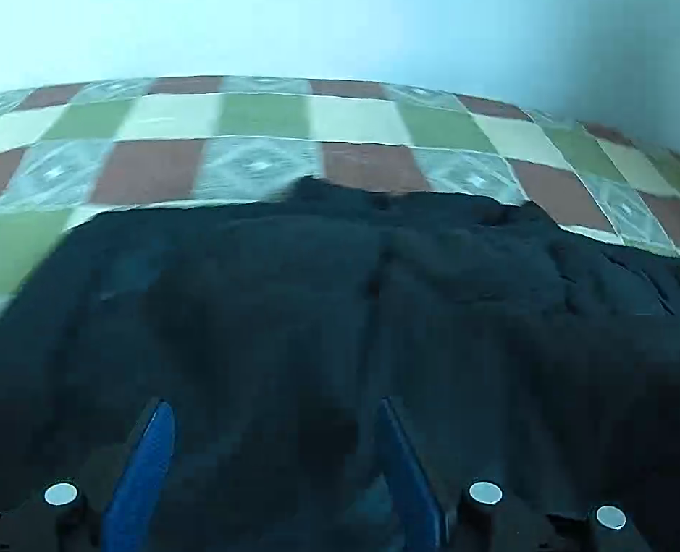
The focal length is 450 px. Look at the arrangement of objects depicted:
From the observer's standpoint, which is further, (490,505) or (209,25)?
(209,25)

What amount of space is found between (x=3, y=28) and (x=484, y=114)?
0.699m

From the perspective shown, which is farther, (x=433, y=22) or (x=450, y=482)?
(x=433, y=22)

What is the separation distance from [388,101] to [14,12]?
557 mm

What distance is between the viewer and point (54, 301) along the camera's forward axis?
0.641 feet

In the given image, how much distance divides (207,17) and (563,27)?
19.54 inches

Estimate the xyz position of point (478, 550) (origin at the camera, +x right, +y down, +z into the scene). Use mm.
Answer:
(26, 46, 64)

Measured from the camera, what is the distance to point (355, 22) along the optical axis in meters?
0.519

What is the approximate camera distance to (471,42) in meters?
0.536

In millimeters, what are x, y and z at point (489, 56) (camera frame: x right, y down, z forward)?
(218, -305, 549)

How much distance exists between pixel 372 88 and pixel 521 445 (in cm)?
47.3

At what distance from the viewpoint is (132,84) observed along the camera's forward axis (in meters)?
0.497

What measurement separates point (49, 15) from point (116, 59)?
0.438 ft

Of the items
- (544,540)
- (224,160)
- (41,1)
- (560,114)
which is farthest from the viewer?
(560,114)

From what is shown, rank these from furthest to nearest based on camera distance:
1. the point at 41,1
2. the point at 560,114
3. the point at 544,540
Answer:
the point at 560,114, the point at 41,1, the point at 544,540

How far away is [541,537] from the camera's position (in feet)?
0.213

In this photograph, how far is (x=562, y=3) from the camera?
19.34 inches

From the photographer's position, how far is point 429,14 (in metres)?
0.513

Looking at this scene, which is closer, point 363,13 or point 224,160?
point 224,160

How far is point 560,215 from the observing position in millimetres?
386

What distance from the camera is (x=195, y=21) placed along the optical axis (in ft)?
1.645

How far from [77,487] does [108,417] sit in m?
0.107

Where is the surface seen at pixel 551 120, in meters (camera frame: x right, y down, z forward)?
(0.303, -0.218, 0.554)
